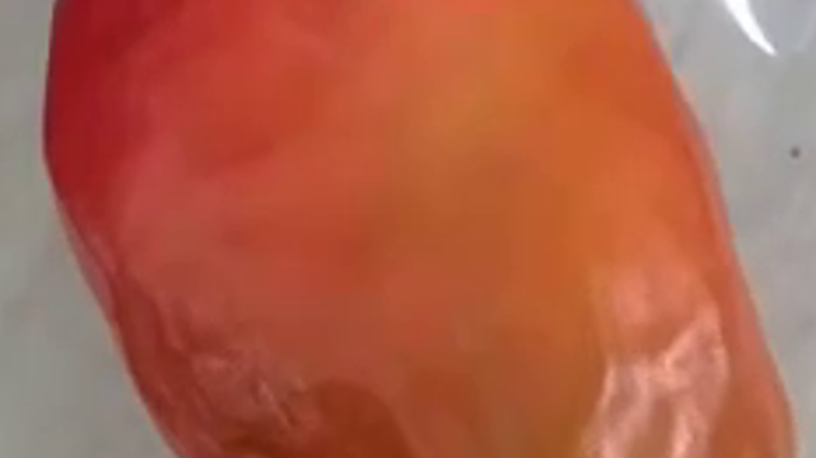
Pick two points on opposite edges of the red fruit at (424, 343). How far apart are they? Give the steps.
Physical size ≈ 5.1 cm
Endpoints: (174, 447), (724, 219)
Apparent size = √((724 − 174)² + (447 − 219)²) = 595 px
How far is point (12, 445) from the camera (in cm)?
14.2
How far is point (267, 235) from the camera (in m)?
0.090
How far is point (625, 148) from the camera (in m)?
0.090
